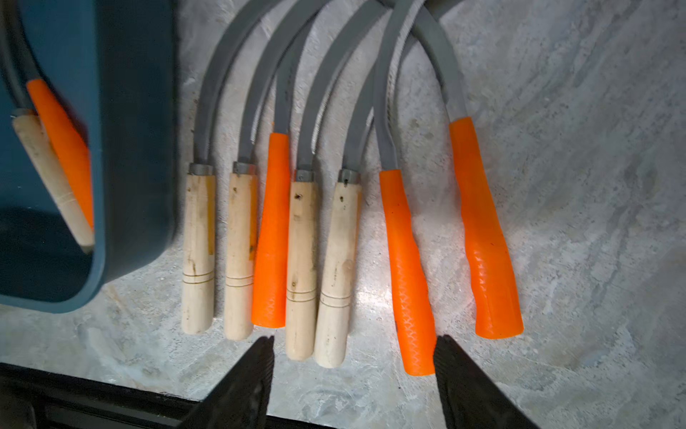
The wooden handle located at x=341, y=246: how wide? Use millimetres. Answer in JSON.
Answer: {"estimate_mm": 23}
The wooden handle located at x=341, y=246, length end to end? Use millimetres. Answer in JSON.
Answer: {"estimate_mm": 124}
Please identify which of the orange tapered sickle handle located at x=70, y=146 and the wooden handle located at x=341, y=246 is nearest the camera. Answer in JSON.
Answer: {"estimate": "wooden handle"}
